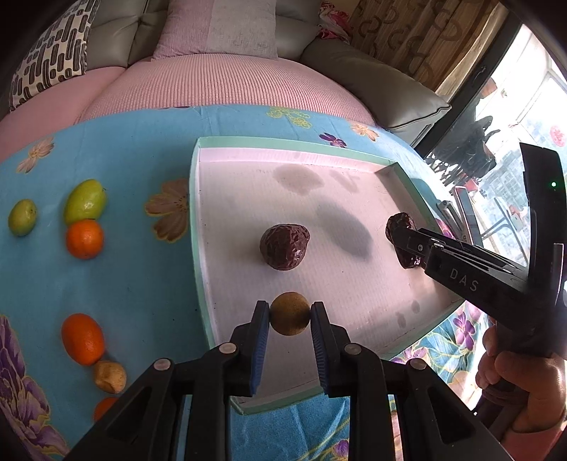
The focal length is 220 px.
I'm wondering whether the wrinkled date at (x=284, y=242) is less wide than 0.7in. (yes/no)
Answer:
No.
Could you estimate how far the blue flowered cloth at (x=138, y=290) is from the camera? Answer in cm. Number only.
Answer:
13.0
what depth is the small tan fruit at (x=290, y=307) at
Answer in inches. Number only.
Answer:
4.6
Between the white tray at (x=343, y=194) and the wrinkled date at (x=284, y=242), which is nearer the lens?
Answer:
wrinkled date
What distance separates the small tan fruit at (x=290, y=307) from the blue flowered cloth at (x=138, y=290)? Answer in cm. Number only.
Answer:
11.1
